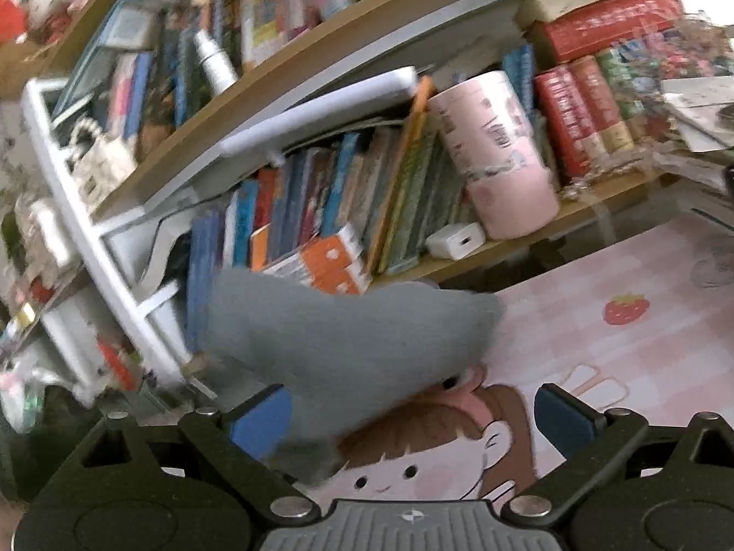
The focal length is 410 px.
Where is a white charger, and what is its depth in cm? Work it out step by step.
Pixel: (457, 242)
Endpoints: (429, 253), (481, 229)
Apparent size = √((481 - 429)² + (253 - 229)²) = 57 px
Actual size ≈ 6.3 cm
Distance from the camera = focal length · actual size / apparent size = 410 · 6.3 / 57 = 45.3 cm
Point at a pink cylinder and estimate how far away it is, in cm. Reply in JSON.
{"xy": [495, 158], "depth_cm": 36.2}
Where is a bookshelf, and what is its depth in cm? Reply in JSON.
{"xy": [326, 212], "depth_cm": 48.7}
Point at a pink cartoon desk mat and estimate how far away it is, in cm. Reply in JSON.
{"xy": [642, 343], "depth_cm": 23.0}
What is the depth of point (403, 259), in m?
0.488
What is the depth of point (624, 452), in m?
0.068
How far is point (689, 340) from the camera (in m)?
0.207
